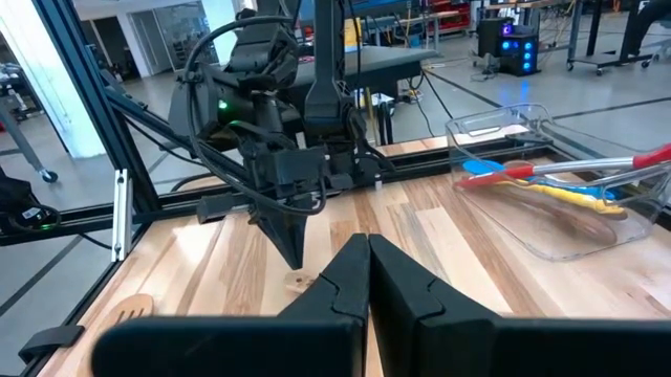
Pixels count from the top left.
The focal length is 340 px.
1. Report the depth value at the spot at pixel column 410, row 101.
approximately 3932 millimetres
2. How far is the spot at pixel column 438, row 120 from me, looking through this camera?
approximately 3219 millimetres
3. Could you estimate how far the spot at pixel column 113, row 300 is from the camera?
approximately 442 millimetres
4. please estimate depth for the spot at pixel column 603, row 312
approximately 320 millimetres
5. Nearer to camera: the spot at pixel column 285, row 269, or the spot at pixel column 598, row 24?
the spot at pixel column 285, row 269
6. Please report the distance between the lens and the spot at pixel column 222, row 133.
approximately 351 millimetres
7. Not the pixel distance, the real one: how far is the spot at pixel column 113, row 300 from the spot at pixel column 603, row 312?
approximately 558 millimetres
